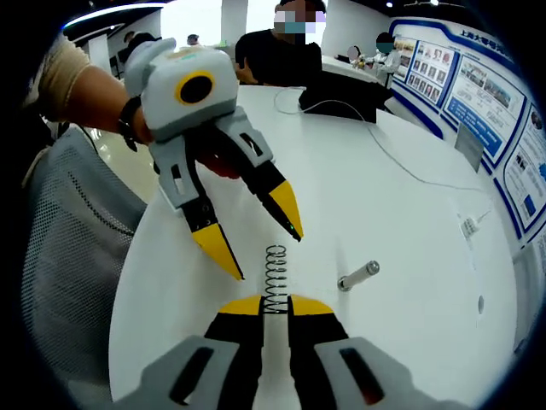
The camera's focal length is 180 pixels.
| pixel 154,283 compared to pixel 323,178, nearer | pixel 154,283 |
| pixel 167,248 compared to the pin @ 358,275, nearer | pin @ 358,275 |
| pixel 367,316 compared to pixel 406,205, nearer | pixel 367,316 |
| pixel 343,132 compared to pixel 302,149, nearer | pixel 302,149 |
| pixel 302,149 to the pin @ 358,275 dist (millimeters) | 230 |
| 3D dist pixel 406,205 to pixel 154,283 (millimeters) | 370 |
| real distance pixel 343,132 to pixel 167,248 (millimeters) | 389 |
